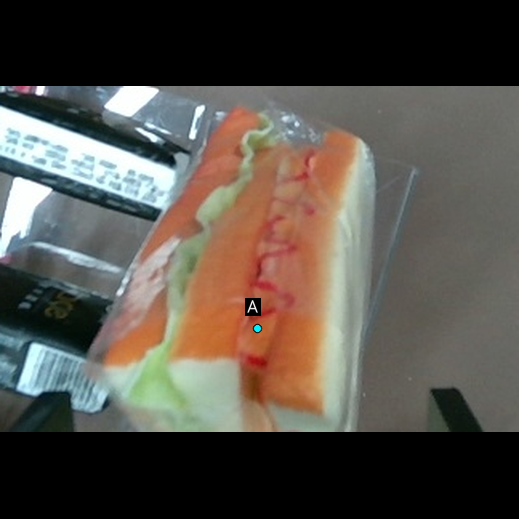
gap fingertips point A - 4.6 cm
